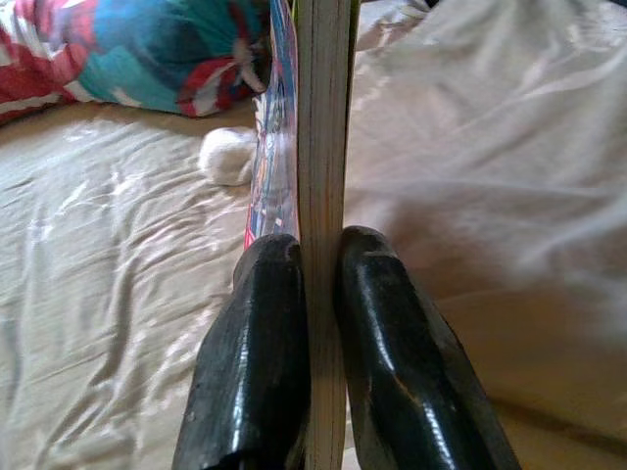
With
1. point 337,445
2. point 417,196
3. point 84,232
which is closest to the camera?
point 337,445

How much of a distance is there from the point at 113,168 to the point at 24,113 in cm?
38.7

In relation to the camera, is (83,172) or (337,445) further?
(83,172)

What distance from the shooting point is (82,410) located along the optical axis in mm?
401

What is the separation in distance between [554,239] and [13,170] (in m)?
0.900

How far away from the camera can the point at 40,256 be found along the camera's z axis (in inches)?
22.84

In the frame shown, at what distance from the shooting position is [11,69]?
76.7 centimetres

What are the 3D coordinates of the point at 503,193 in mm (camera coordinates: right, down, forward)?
(142, -28, 285)

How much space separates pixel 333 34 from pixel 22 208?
77.9 centimetres

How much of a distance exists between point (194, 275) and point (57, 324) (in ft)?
0.615

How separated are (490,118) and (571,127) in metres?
0.063

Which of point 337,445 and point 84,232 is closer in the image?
point 337,445

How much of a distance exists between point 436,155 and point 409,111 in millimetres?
71

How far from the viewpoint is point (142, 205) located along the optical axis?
58.9 cm

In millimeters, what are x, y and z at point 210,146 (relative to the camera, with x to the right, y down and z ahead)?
(-147, -123, 565)

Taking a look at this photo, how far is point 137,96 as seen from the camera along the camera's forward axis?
663mm

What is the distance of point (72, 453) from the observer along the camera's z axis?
0.374 metres

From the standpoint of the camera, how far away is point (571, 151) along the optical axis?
28.9 cm

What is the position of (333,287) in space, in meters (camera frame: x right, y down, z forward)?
(0.005, 0.012, 0.087)

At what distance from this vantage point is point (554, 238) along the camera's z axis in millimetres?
249

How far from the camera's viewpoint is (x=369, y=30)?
618 millimetres

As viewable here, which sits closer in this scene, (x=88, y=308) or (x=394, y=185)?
(x=394, y=185)

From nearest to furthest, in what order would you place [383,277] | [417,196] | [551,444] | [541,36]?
[383,277]
[551,444]
[417,196]
[541,36]
